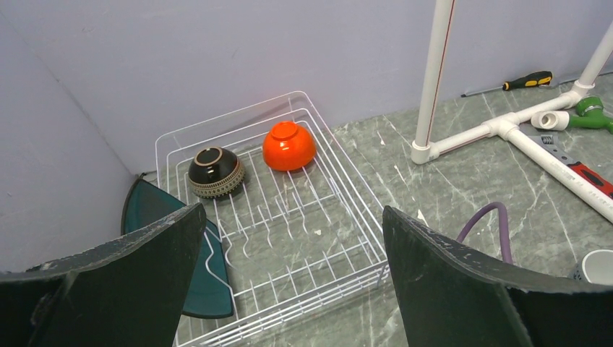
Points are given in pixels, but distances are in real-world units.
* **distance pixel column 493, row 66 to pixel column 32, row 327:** 83 cm
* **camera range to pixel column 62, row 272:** 7 cm
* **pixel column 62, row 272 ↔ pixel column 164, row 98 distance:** 61 cm
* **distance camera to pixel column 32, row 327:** 6 cm
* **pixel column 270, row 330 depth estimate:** 44 cm
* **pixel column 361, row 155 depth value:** 65 cm
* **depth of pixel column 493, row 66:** 69 cm
